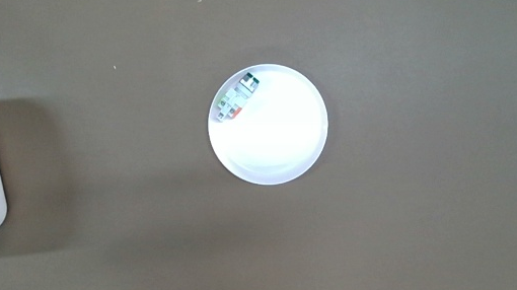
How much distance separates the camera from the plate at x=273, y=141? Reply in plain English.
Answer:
The plate at x=273, y=141 sits 0.62 meters from the camera.
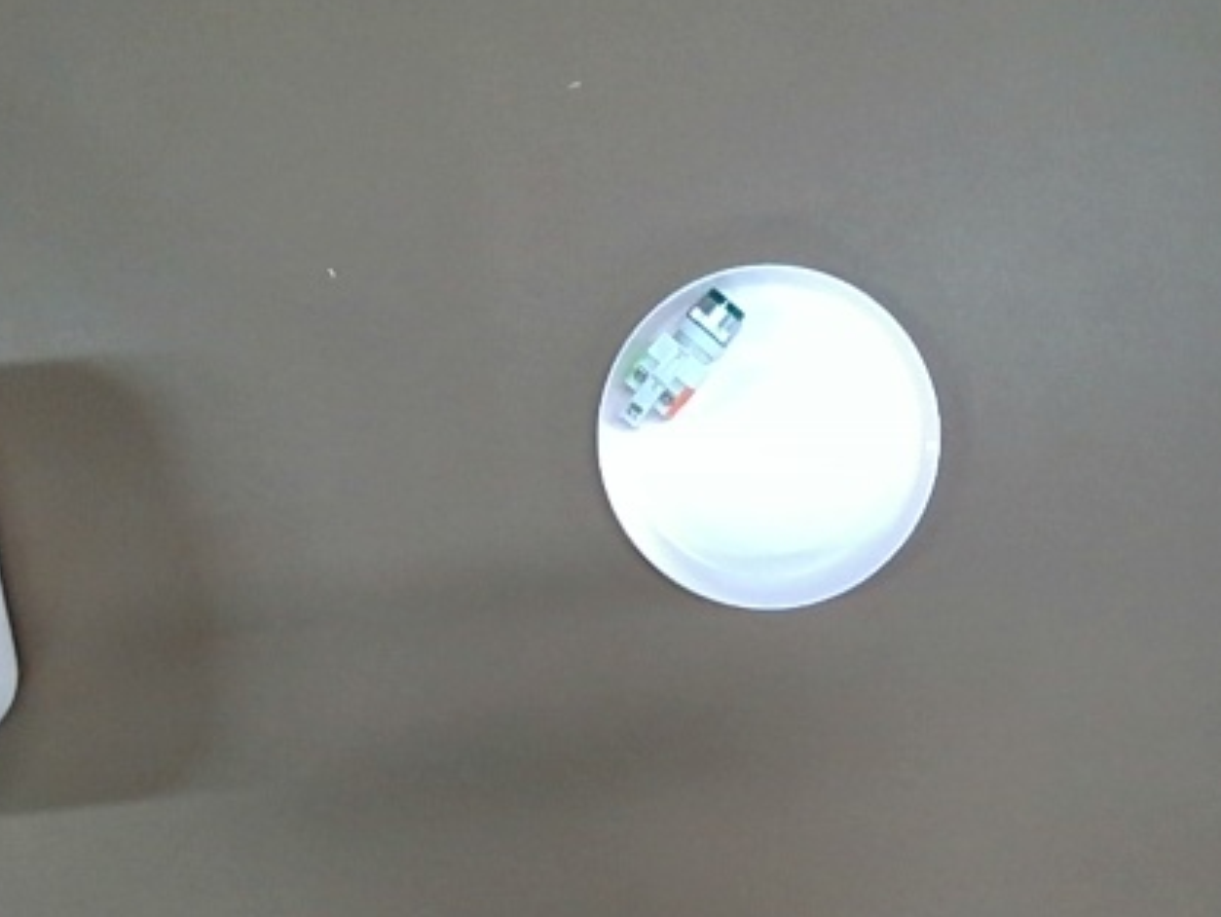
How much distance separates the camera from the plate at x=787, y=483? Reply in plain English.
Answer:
The plate at x=787, y=483 sits 0.63 meters from the camera.
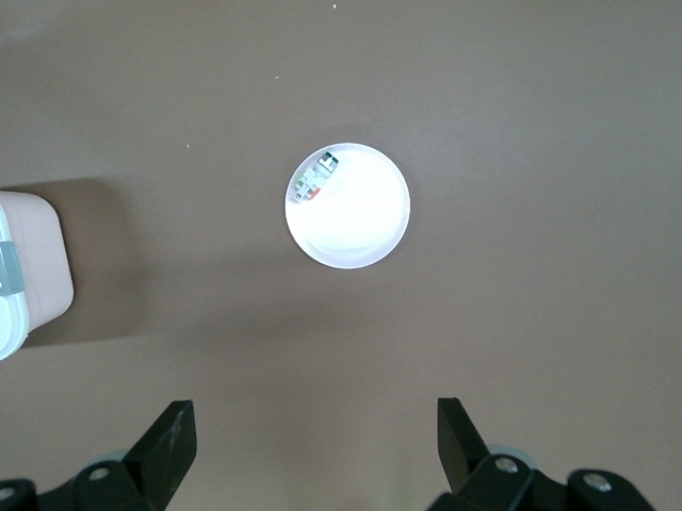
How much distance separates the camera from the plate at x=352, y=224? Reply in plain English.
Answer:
The plate at x=352, y=224 sits 0.63 meters from the camera.
